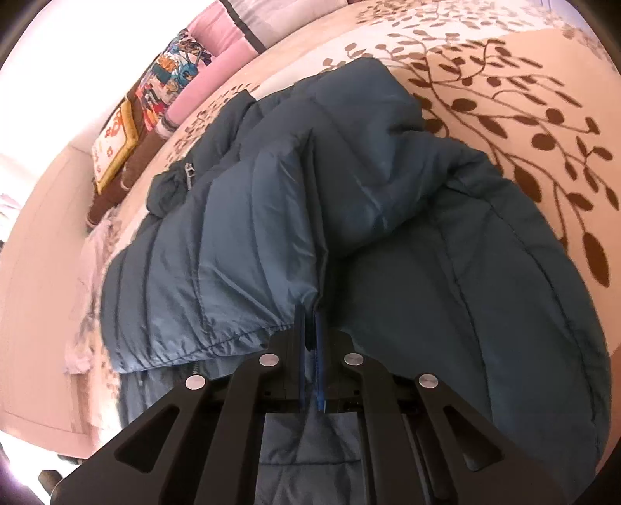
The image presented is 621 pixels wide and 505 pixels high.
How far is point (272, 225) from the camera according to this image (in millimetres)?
125

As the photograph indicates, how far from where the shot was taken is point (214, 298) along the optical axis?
15.1cm

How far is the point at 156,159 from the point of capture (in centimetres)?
65.7

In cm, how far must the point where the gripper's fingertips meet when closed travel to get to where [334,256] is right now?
3.8

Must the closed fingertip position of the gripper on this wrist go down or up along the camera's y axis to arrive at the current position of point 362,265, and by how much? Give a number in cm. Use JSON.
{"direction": "up", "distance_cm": 3.1}

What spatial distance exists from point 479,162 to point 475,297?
0.085 meters

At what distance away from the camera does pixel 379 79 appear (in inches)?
5.81

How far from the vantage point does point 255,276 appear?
0.133m

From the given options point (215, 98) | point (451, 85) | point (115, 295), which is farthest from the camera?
point (215, 98)

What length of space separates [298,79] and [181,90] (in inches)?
24.97

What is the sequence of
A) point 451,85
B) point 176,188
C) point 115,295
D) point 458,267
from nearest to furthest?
1. point 458,267
2. point 451,85
3. point 115,295
4. point 176,188

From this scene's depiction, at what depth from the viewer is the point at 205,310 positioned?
0.514 feet

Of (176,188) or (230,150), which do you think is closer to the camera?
(230,150)

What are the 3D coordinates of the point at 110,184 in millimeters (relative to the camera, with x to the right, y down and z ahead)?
(-918, -327, 799)

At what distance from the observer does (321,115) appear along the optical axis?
15.7 centimetres

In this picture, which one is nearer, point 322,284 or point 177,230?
point 322,284

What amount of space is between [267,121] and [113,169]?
1.072m

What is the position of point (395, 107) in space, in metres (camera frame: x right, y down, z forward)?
(0.058, -0.098, 0.131)

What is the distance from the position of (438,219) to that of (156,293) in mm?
231

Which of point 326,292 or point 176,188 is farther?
point 176,188

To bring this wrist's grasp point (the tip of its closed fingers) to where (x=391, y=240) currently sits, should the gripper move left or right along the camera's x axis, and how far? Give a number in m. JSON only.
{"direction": "right", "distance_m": 0.045}

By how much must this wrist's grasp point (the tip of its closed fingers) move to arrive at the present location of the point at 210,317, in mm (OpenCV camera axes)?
(-69, 7, 25)

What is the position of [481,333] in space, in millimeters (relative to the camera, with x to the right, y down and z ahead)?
(81, 37, 87)

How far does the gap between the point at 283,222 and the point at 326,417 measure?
11.1 cm

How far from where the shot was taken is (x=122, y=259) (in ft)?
0.856

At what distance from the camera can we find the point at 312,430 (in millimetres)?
112

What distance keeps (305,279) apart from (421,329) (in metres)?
0.062
